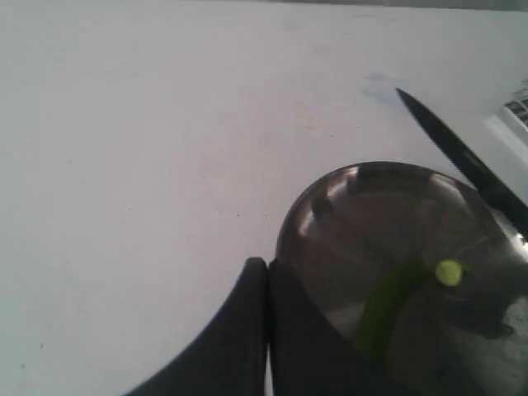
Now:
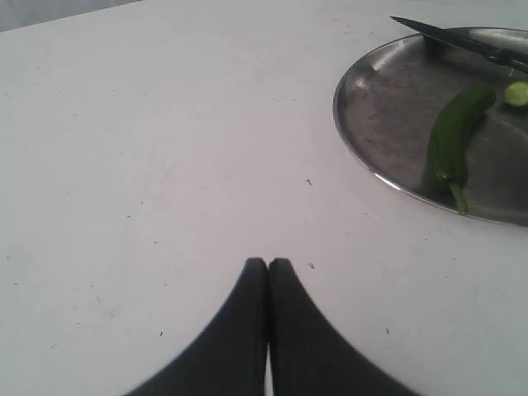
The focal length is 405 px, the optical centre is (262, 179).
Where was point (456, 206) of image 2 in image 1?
out of view
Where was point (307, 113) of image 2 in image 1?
[252, 245]
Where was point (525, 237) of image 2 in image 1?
out of view
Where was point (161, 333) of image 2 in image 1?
out of view
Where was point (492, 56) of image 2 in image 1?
[435, 214]
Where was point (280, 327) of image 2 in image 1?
on the gripper
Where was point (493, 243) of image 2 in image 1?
out of view
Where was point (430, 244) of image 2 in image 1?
out of view
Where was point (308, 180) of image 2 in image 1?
hidden
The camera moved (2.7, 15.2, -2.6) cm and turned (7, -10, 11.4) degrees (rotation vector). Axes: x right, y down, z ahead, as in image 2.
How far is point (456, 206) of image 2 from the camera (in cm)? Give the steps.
In image 1: out of view, so can't triangulate
Depth ≈ 26.3 cm
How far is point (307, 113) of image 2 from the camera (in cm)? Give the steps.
In image 1: (252, 245)
Lens distortion: small
Without the rotation = (252, 245) rotated by (-7, 10, -11.4) degrees = (342, 292)
Parallax in y = 292 - 113 = 179 px
Pixels from centre = 292 - 179 = 113 px
Depth = (focal length · move down - pixels from centre · move ahead) / parallax = (405 · 15.2 - 113 · (-2.6)) / 179 = (6156 - (-293.8)) / 179 = 6449.8 / 179 = 36.0 cm
